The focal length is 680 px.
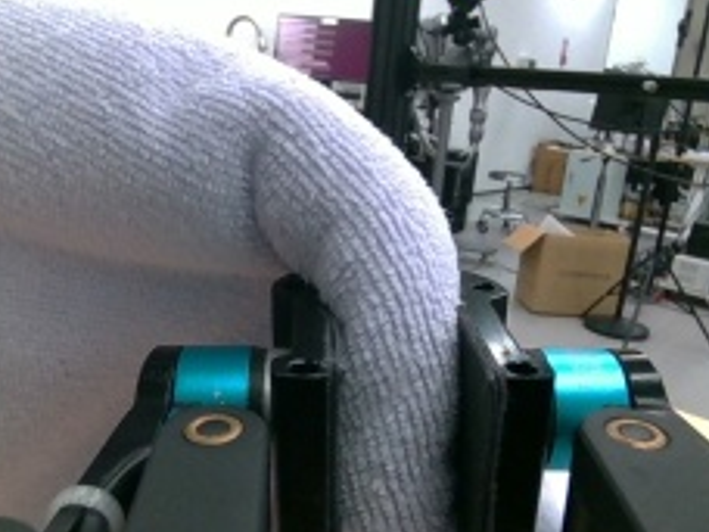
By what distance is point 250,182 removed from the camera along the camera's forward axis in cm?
9.0

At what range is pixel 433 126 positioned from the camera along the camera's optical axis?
3.815 meters

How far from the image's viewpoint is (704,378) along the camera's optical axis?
8.321 ft

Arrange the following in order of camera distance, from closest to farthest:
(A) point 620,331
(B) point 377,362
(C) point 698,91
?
(B) point 377,362, (C) point 698,91, (A) point 620,331

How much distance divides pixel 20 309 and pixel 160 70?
40mm

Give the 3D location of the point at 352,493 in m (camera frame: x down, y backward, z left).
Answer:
(0.029, -0.084, 0.000)

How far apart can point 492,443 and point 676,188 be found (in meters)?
4.113

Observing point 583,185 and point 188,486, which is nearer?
point 188,486

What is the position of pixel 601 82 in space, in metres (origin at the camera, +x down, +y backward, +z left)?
(-0.338, -1.281, -0.454)

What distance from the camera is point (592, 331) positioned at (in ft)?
9.731

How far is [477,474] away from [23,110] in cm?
7.4

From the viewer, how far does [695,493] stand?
62mm

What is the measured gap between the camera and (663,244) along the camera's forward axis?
3.492 meters

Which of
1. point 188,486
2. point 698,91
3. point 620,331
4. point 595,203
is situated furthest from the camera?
point 595,203

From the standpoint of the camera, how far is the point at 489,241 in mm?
4211

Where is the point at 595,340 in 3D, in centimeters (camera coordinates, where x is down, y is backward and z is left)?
(31.6, -288.2, -100.9)

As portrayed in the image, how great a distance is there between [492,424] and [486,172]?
492.2cm

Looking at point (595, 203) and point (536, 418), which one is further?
point (595, 203)

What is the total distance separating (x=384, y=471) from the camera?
8.4 cm

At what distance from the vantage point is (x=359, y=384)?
0.275 feet

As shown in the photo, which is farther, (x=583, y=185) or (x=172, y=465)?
(x=583, y=185)

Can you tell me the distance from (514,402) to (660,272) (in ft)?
11.871

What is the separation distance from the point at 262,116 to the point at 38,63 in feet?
0.101
